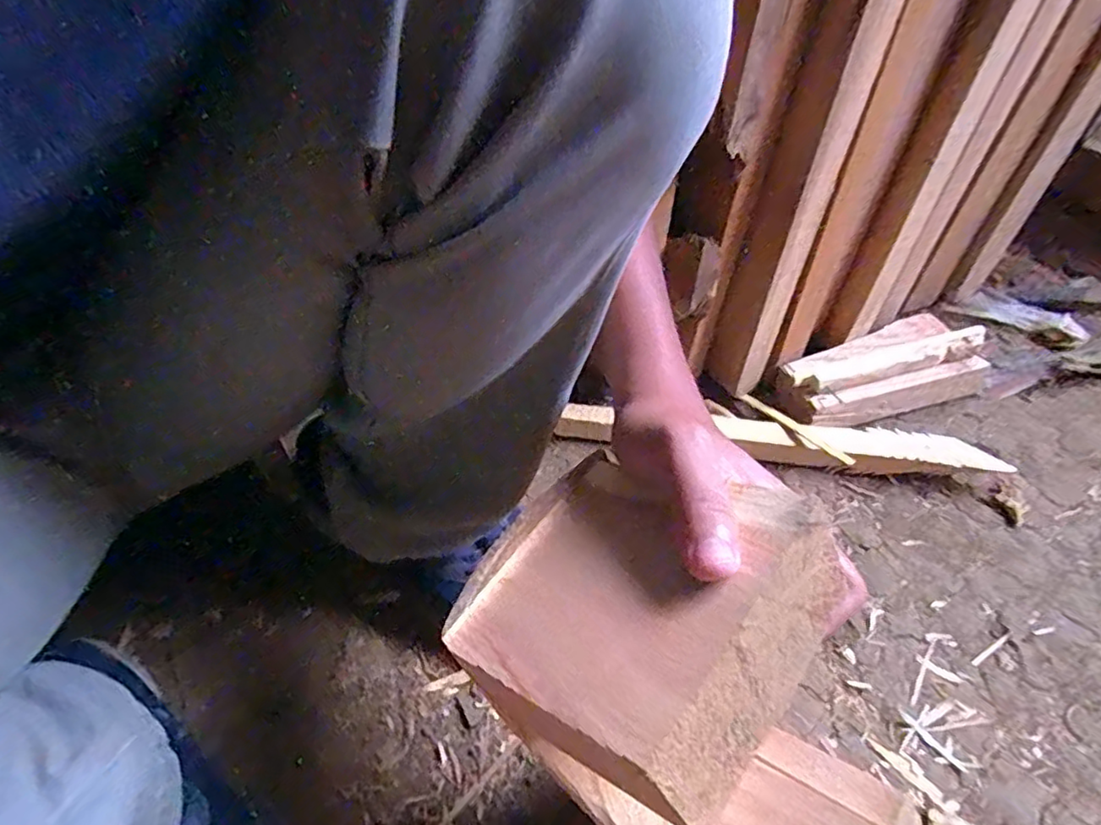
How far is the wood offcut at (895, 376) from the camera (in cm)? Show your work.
Opposite edges: (778, 400), (984, 343)
Actual span: about 22.0 cm
Span in the image = sqrt((984 - 778)^2 + (400 - 343)^2) = 214 px
Focal length: about 620 px
Distance = focal length * actual span / span in the image = 620 * 22.0 / 214 = 63.7 cm
